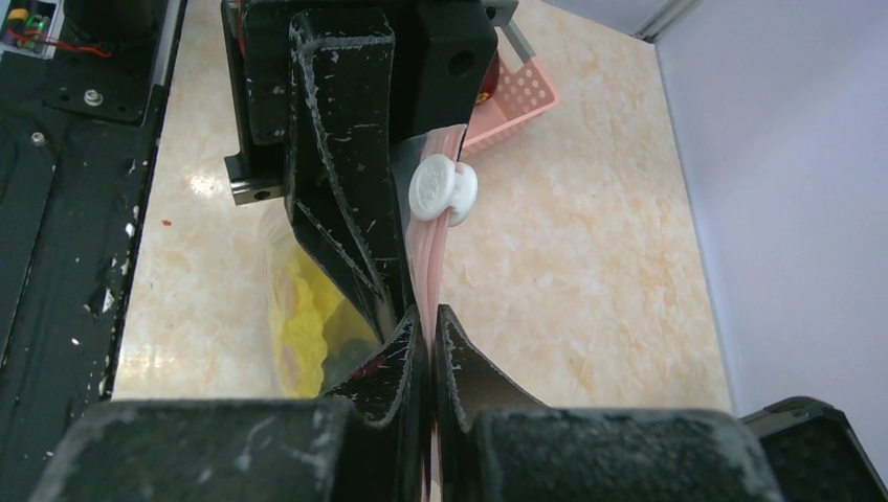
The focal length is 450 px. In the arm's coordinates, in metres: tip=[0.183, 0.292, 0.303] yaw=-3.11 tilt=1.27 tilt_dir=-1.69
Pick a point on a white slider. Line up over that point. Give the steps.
White slider: at (442, 187)
Spot straight below the gripper: (295, 384)
Offset right in the picture ~ -0.009 m (measured parallel to the ground, though from here the point appears right of the landing spot)
Offset up in the picture ~ 0.031 m
Picture right, in the arm's axes = (cos(yaw), sin(yaw)) = (cos(-3.11), sin(-3.11)) = (-1.000, -0.032)
Picture up, in the arm's axes = (-sin(yaw), cos(yaw)) = (0.032, -1.000)
Move = offset right * picture right + offset up * picture up = -0.009 * (-1.000, -0.032) + 0.031 * (0.032, -1.000) = (0.010, -0.031) m
Target = tip + move = (0.183, 0.292) + (0.010, -0.031) = (0.193, 0.261) m
Distance to move = sqrt(0.010**2 + (-0.031)**2) = 0.033 m
Already lined up (within 0.02 m)? 0.033 >= 0.02, so no
